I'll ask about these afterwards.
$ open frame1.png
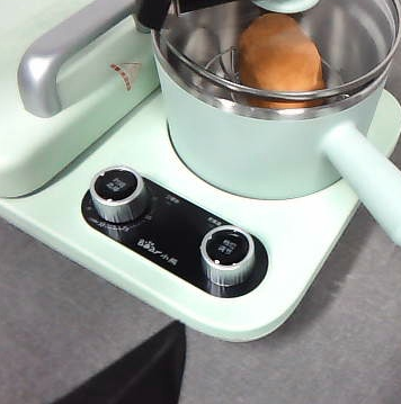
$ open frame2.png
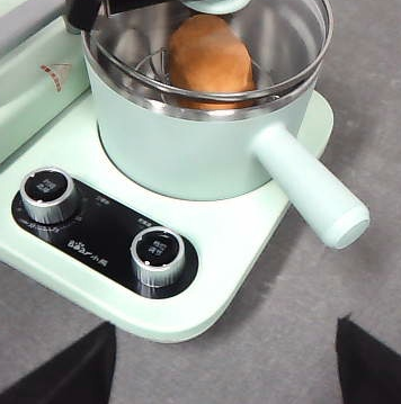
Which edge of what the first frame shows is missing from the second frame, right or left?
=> left
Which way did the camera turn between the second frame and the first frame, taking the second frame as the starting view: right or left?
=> left
